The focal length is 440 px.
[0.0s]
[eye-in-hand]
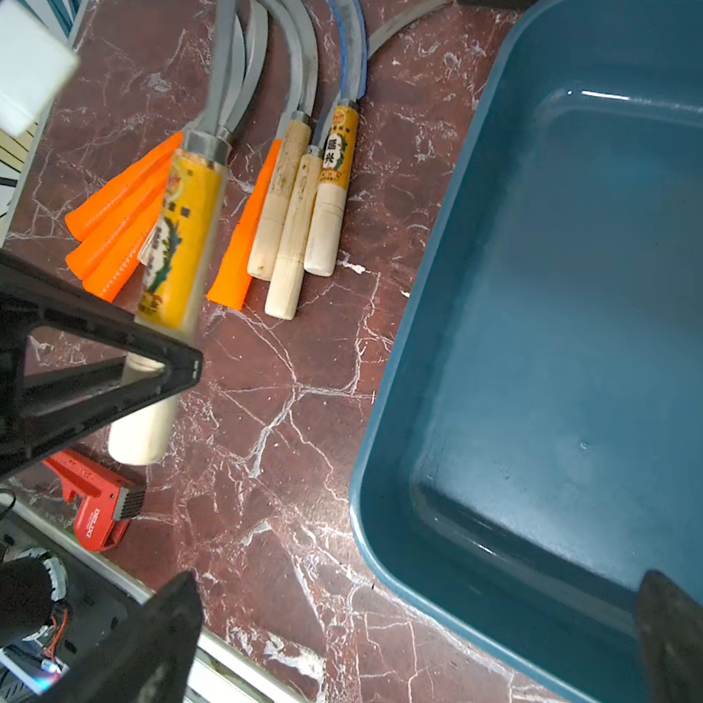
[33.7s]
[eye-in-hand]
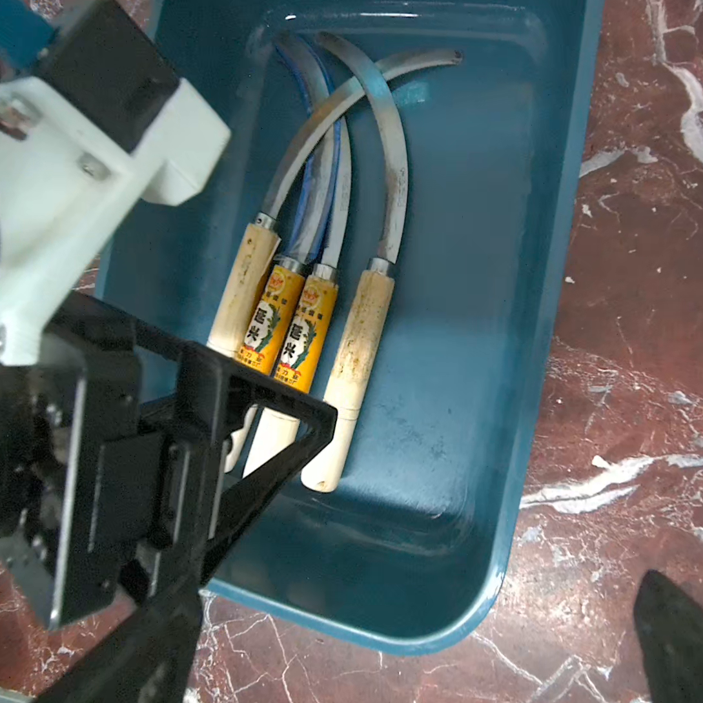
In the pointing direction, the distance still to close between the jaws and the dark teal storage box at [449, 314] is 18.9 cm.
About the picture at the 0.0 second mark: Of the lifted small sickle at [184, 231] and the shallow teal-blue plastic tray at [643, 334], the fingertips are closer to the lifted small sickle.
